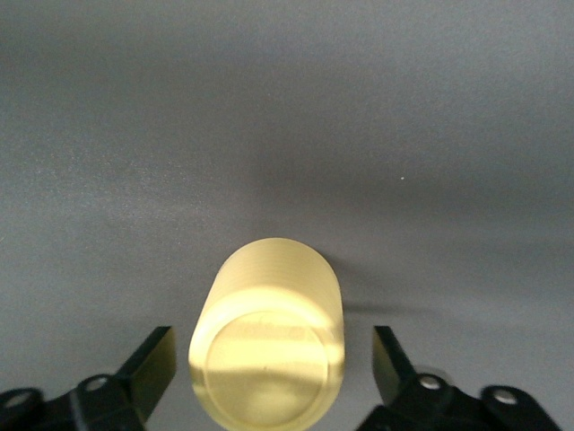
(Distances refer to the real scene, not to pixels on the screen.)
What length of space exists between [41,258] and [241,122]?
139 millimetres

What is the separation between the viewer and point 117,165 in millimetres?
196

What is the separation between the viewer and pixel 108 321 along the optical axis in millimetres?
200

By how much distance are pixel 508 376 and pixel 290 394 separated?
0.156 metres

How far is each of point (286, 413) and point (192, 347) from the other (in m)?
0.040

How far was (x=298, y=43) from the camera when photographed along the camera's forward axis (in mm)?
193

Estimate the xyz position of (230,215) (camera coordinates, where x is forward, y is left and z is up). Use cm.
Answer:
(19.7, 3.4, 0.1)

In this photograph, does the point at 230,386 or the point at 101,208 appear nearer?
the point at 230,386

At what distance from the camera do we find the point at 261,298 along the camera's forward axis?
12.0cm

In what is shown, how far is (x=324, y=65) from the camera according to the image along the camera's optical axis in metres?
0.194

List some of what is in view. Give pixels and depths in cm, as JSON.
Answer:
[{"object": "yellow cup", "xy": [270, 345], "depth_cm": 11.8}]

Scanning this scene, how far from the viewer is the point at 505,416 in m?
0.089

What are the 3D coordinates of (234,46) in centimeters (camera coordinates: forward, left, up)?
(19.3, 3.1, 9.5)

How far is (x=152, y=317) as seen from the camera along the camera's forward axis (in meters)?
0.200

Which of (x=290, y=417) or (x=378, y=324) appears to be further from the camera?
(x=378, y=324)

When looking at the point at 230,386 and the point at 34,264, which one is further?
the point at 34,264

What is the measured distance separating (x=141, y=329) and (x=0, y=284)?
8.5 centimetres

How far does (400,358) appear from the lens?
0.121 meters
